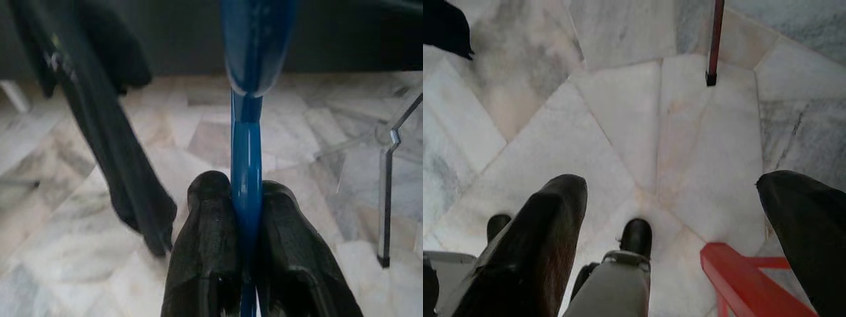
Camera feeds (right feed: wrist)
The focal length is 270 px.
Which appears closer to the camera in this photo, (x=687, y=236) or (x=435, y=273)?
(x=435, y=273)

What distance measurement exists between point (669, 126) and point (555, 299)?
619 mm

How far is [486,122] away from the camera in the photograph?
71.2cm

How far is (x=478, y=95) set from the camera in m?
0.72

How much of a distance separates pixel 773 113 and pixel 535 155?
0.61 meters

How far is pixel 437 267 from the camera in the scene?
1.244 ft

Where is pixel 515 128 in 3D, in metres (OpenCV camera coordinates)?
(-0.315, -0.073, 0.703)

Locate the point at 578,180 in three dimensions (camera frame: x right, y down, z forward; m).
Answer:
(-0.021, 0.009, 0.098)

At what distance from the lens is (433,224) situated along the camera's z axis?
699 millimetres

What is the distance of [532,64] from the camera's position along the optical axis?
2.348ft

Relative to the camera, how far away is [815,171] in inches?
25.25

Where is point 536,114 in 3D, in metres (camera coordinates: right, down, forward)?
(-0.258, -0.107, 0.701)

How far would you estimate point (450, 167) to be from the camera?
2.324ft

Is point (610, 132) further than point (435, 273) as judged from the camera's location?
Yes

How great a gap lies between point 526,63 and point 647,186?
1.517ft

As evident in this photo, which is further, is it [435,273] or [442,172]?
[442,172]

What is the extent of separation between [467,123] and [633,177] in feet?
1.55

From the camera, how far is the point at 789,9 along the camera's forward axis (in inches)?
26.78

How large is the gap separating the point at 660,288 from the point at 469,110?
2.227ft

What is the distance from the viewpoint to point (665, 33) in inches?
27.31

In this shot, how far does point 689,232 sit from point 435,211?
0.66 metres
